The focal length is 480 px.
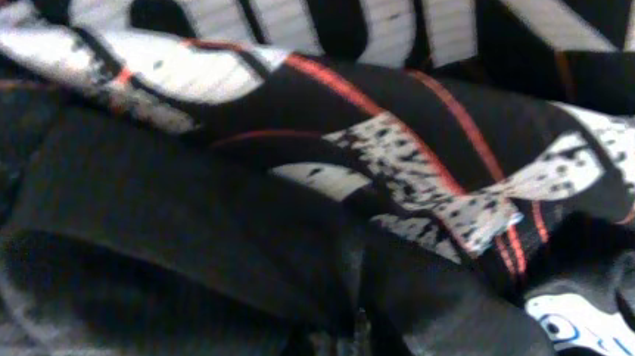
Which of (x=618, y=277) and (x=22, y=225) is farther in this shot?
(x=618, y=277)

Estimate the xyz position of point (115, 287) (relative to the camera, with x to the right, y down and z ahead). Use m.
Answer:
(-0.031, 0.017, 0.076)

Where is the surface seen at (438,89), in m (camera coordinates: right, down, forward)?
(0.017, -0.012, 0.065)

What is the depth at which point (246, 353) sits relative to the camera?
0.277 ft

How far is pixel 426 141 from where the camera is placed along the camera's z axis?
0.066 m

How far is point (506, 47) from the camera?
74mm

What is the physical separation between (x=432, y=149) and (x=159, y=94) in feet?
0.121

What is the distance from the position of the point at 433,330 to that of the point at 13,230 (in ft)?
0.222

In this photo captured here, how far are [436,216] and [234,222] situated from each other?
37 mm

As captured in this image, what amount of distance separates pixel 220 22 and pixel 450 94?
3.4cm

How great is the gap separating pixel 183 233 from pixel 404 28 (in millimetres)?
45

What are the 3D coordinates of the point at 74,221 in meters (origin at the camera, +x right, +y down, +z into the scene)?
(-0.032, 0.006, 0.065)

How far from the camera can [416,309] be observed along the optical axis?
8.4 centimetres

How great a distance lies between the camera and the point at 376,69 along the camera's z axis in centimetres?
6.3

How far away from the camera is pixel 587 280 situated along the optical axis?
0.090 m

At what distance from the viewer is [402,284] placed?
8.3cm

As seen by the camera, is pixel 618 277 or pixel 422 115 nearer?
pixel 422 115

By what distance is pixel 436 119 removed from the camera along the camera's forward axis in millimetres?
65

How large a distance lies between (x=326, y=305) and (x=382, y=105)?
0.115ft

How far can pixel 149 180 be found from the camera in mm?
66

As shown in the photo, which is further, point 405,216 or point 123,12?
point 405,216
